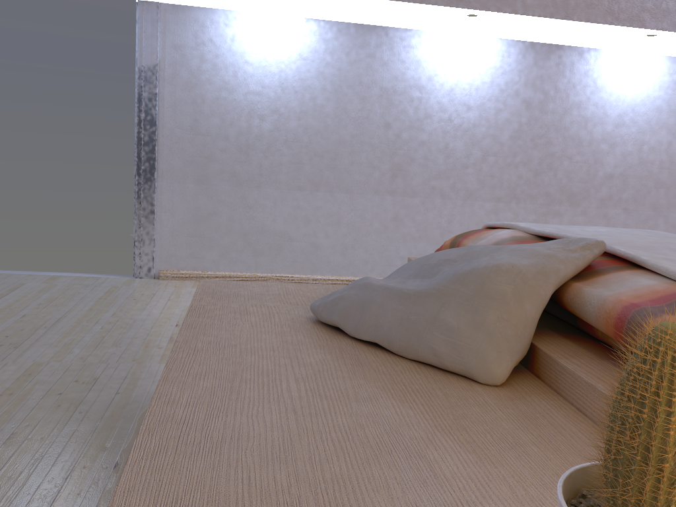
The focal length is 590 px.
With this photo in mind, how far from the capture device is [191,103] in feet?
9.21

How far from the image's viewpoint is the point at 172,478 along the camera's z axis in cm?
64

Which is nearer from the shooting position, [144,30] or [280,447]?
[280,447]

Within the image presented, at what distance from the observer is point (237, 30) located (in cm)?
278

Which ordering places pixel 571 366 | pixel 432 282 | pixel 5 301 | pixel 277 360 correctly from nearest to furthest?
pixel 571 366, pixel 277 360, pixel 432 282, pixel 5 301

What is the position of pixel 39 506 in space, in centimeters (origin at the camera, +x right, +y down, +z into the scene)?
(-54, 46, 107)

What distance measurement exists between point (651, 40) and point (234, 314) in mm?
2858

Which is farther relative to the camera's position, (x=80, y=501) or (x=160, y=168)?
(x=160, y=168)

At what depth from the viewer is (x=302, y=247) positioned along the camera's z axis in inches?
118

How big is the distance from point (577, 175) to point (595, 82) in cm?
49

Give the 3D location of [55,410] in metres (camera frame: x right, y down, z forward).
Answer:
(-0.70, 0.39, 1.44)

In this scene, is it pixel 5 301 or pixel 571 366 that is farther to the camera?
pixel 5 301

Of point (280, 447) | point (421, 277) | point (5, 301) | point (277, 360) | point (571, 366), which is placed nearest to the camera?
point (280, 447)

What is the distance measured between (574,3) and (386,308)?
231 cm

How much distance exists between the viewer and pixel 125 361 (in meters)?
1.80

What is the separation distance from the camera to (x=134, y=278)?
289 cm

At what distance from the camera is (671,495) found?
371 millimetres

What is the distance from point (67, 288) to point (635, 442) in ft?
8.67

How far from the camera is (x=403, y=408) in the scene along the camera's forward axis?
2.84ft

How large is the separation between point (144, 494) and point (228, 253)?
239 cm

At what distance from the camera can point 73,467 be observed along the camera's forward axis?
3.95 ft

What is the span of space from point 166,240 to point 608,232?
2.07m

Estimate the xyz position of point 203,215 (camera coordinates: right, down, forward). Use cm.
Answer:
(-67, -19, 290)
